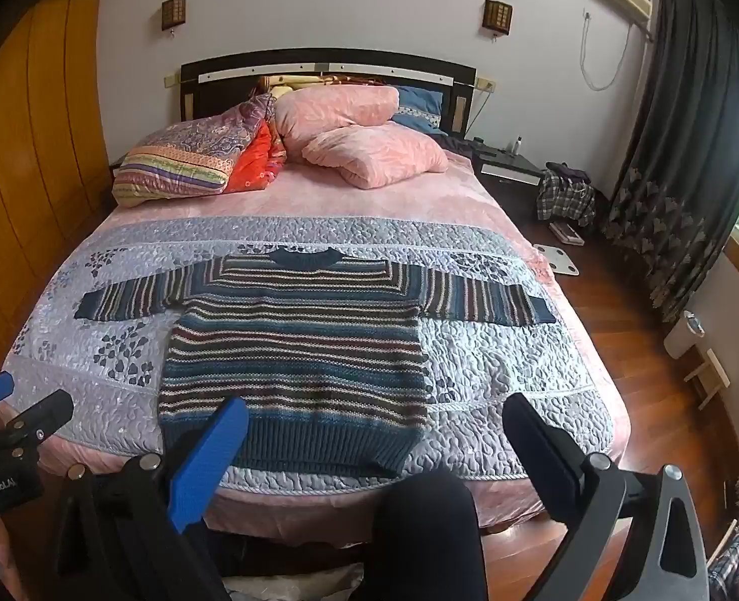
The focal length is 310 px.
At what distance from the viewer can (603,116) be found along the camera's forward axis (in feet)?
5.27

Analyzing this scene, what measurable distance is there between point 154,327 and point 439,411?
61.0 centimetres

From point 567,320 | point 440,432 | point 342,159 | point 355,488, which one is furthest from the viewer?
point 342,159

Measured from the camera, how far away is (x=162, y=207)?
0.93m

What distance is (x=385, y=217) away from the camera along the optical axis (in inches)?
37.44

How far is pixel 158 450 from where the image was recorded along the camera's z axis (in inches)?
14.47

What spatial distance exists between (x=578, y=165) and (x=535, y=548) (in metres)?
2.62

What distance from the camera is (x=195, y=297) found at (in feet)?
1.96

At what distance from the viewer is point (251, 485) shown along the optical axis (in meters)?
0.37

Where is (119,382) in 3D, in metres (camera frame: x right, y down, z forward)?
(-0.499, 0.156, 0.446)

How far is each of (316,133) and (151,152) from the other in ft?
2.18

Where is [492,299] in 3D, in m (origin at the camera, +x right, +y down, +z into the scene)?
(0.303, -0.005, 0.720)

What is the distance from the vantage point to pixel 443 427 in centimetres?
47.1

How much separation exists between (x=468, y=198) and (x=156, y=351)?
3.877 feet

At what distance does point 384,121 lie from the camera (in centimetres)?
126.8

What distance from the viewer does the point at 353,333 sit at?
23.41 inches

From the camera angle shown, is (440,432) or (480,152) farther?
(480,152)

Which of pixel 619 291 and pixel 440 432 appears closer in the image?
pixel 440 432

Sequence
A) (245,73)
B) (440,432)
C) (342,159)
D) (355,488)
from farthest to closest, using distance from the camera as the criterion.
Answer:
(245,73) → (342,159) → (440,432) → (355,488)

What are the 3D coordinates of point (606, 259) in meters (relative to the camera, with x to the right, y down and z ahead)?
(1.934, -0.360, 1.953)

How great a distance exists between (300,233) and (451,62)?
1645mm

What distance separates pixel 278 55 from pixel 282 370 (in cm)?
188.9
